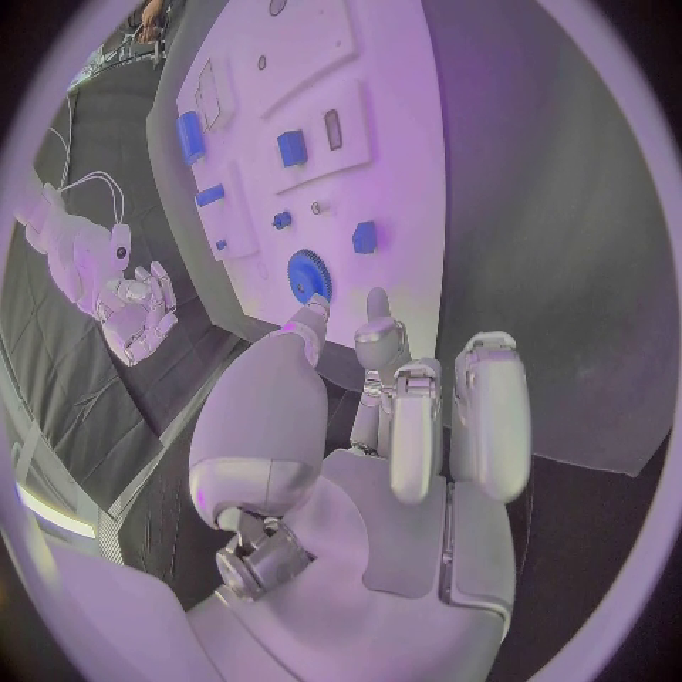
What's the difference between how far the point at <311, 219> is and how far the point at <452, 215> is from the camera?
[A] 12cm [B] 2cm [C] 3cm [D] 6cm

D

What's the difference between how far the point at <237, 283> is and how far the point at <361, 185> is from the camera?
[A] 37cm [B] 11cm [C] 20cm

C

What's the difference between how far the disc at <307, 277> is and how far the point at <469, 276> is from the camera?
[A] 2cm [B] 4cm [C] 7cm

C

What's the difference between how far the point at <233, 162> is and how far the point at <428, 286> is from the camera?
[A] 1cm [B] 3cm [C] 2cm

B

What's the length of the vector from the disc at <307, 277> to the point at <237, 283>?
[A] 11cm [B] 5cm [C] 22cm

C

